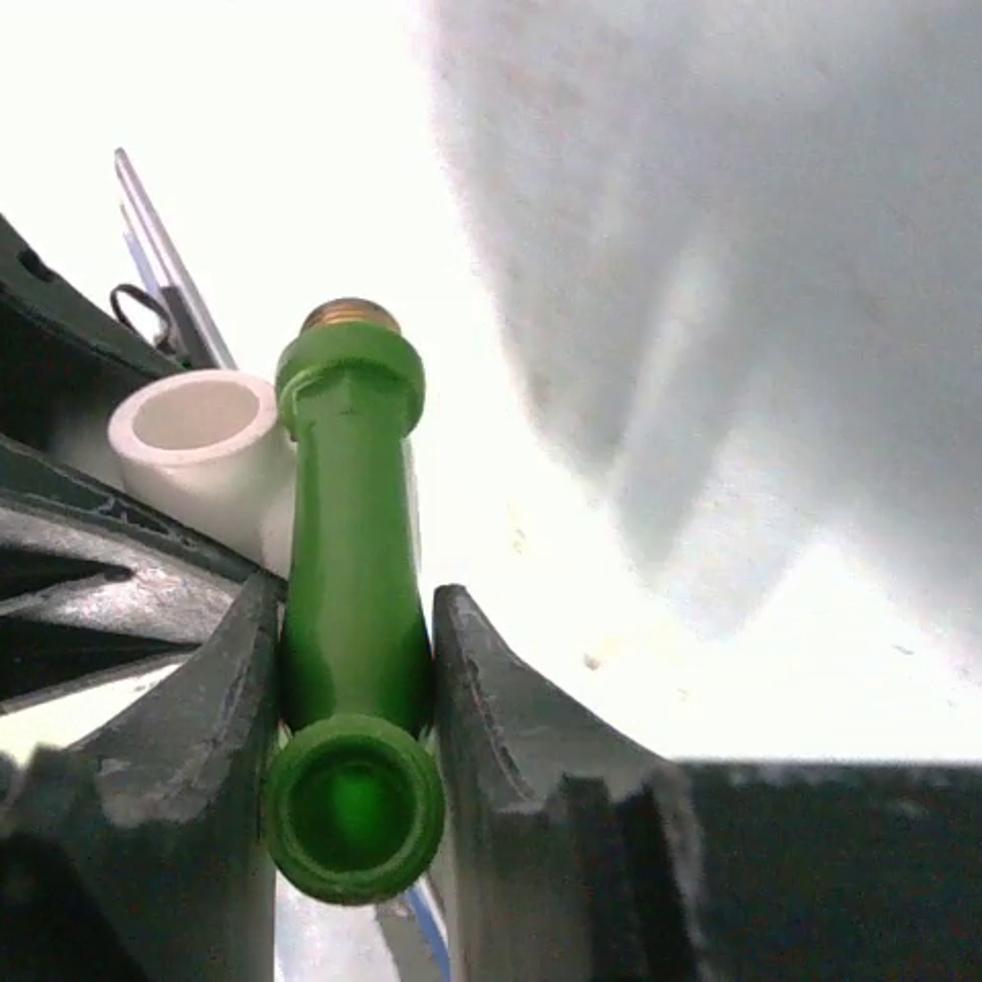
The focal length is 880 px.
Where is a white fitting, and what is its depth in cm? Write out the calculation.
Location: (197, 438)
Edge pixels: (184, 522), (261, 379)
Apparent size = √((261 − 184)² + (522 − 379)²) = 162 px
Physical size ≈ 3.2 cm
Depth = focal length × physical size ÷ apparent size = 880 × 3.2 ÷ 162 = 17.4 cm
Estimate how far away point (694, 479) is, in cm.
14.4
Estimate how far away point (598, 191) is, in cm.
15.3
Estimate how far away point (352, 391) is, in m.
0.148
